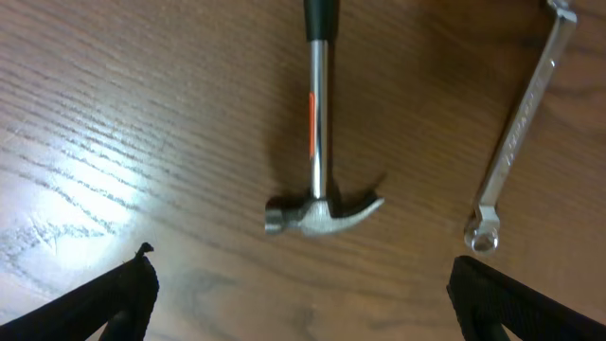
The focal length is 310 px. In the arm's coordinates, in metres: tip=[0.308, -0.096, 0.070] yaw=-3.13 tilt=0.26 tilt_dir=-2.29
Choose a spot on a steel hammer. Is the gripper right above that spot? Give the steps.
Steel hammer: at (318, 216)
Where the gripper would land: (275, 196)
Gap right in the picture ≈ 0.022 m
Gap up in the picture ≈ -0.007 m
Picture right, in the arm's axes = (cos(yaw), sin(yaw)) = (cos(-3.13), sin(-3.13)) = (-1.000, -0.012)
Picture up, in the arm's axes = (-sin(yaw), cos(yaw)) = (0.012, -1.000)
Move = gap right × picture right + gap up × picture up = 0.022 × (-1.000, -0.012) + (-0.007) × (0.012, -1.000) = (-0.022, 0.007) m
New position = tip + move = (0.308, -0.096) + (-0.022, 0.007) = (0.286, -0.089) m
Distance to move = √((-0.022)² + 0.007²) = 0.023 m
Lined up (within 0.02 m)? 0.023 ≥ 0.02, so no
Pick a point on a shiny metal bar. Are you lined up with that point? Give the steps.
Shiny metal bar: at (318, 94)
Where the gripper would land: (275, 196)
Gap right in the picture ≈ 0.022 m
Gap up in the picture ≈ 0.057 m
Picture right, in the arm's axes = (cos(yaw), sin(yaw)) = (cos(-3.13), sin(-3.13)) = (-1.000, -0.012)
Picture up, in the arm's axes = (-sin(yaw), cos(yaw)) = (0.012, -1.000)
Move = gap right × picture right + gap up × picture up = 0.022 × (-1.000, -0.012) + 0.057 × (0.012, -1.000) = (-0.021, -0.057) m
New position = tip + move = (0.308, -0.096) + (-0.021, -0.057) = (0.287, -0.153) m
Distance to move = √((-0.021)² + (-0.057)²) = 0.061 m
Lined up (within 0.02 m)? 0.061 ≥ 0.02, so no
